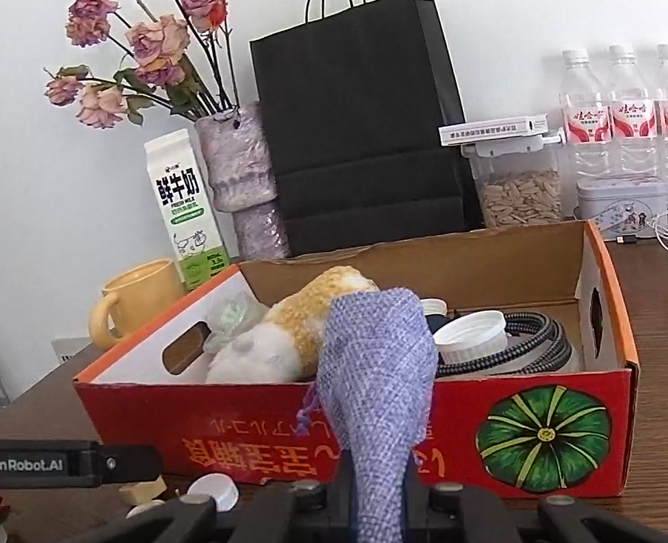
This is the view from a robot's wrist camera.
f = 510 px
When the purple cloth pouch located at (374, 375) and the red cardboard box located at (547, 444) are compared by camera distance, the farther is the red cardboard box.
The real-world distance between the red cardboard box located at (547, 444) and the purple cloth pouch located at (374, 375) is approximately 111 mm.
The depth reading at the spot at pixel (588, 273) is 338 mm.
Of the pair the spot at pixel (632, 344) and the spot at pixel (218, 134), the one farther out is the spot at pixel (218, 134).
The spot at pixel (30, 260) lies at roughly 1246 mm from the camera.
